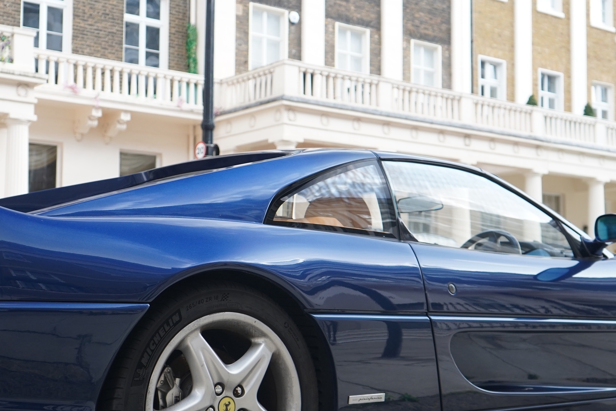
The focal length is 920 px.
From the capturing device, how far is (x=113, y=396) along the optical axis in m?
2.85

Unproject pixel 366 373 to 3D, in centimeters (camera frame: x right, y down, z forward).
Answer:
(22, 62, 342)

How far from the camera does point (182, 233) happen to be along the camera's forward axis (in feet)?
10.2

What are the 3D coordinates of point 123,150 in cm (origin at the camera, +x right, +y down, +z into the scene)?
(-421, -126, 2083)

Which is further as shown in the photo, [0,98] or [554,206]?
[554,206]

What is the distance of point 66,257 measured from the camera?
285cm

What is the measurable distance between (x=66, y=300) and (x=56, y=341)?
0.42ft

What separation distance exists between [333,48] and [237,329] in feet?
69.6

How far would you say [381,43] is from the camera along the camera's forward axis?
24825 mm

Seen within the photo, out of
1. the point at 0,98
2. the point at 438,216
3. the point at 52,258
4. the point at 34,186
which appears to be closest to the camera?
the point at 52,258

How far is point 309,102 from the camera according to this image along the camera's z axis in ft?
63.2

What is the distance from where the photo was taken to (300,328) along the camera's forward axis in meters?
3.37

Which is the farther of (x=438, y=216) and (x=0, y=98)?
(x=0, y=98)

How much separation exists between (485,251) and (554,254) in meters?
0.56

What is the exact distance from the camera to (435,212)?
405 centimetres

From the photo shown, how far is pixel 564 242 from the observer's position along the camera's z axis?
15.1 feet

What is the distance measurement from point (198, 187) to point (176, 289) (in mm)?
482

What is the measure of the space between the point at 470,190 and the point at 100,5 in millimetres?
17544

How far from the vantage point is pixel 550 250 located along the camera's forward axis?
14.8ft

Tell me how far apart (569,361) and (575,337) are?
0.37 feet

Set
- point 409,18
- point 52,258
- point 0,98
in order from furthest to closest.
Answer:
point 409,18 > point 0,98 > point 52,258

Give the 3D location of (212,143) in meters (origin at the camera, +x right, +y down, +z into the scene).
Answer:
(-1.39, -0.89, 13.29)
